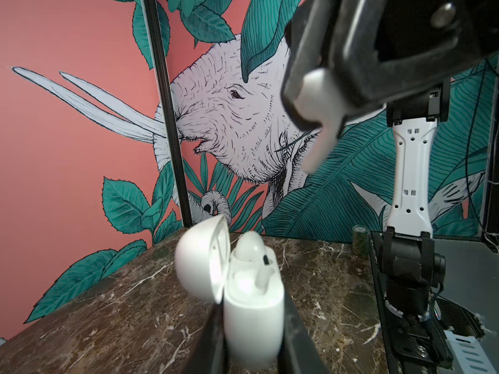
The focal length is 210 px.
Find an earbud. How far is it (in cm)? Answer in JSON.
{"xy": [253, 247], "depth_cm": 8.6}
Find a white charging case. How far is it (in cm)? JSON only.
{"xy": [215, 274], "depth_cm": 7.3}
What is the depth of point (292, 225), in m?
0.789
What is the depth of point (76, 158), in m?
0.614
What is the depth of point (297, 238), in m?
0.794
